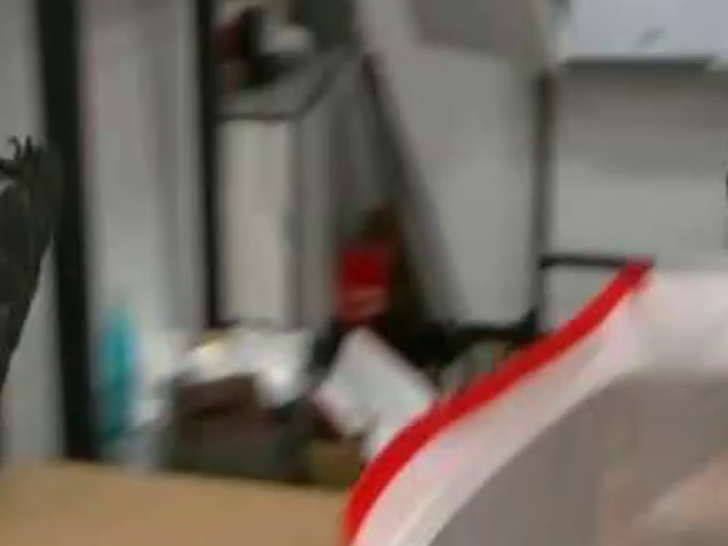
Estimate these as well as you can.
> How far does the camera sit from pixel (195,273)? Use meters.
About 1.42 m
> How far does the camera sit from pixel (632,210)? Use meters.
About 2.83 m
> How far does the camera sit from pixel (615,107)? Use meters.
About 2.74 m
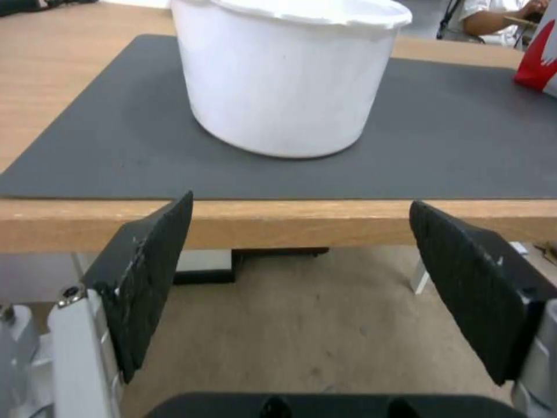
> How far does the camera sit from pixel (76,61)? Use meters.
About 0.38 m
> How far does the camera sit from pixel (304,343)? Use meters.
About 1.04 m
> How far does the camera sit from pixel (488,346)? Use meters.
About 0.08 m
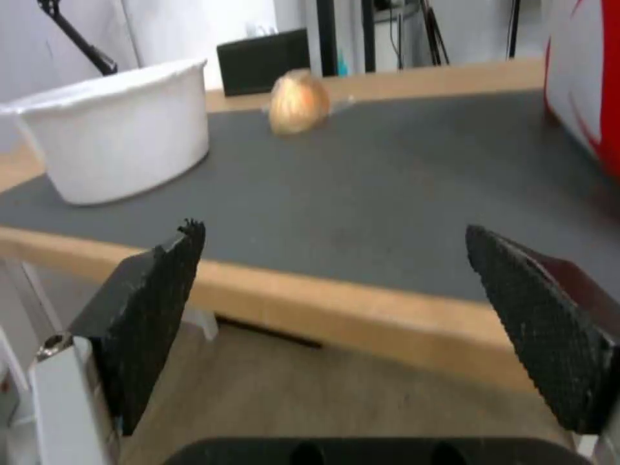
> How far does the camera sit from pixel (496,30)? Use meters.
About 2.48 m
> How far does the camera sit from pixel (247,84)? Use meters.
About 0.78 m
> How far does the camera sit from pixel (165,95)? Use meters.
About 0.35 m
